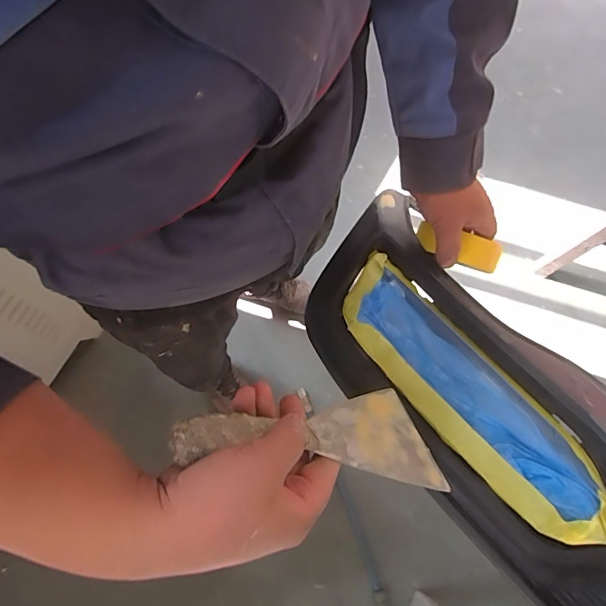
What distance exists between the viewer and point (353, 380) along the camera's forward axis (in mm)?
449

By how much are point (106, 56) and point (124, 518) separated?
0.21 m

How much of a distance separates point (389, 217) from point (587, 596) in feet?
1.28

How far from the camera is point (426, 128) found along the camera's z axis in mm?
373

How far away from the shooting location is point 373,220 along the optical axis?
532 millimetres

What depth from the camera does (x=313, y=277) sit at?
48.40 inches

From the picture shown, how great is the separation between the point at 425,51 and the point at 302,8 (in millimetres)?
210

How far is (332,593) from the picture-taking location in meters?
1.09

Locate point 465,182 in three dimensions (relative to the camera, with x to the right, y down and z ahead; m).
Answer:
(0.140, -0.104, 0.386)

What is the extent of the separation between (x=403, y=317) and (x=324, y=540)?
831 mm

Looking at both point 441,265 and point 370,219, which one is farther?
point 370,219

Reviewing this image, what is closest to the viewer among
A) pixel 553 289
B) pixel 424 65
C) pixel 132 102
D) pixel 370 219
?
pixel 132 102

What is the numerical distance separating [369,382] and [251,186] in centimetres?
23.8

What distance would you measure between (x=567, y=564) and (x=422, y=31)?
426 mm

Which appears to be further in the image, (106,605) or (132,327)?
(106,605)

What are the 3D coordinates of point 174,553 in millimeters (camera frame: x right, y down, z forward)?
(-64, 124, 217)

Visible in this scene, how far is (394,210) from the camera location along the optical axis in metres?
0.54

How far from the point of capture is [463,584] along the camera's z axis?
106.7 cm

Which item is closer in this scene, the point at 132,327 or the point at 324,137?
the point at 324,137

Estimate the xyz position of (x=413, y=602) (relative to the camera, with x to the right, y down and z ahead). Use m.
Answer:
(0.258, 0.706, 1.055)

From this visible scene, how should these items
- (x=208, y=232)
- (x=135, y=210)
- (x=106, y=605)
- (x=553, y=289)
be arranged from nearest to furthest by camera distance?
(x=135, y=210), (x=208, y=232), (x=106, y=605), (x=553, y=289)

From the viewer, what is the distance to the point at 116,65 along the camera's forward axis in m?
0.15

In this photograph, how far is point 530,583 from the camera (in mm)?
363
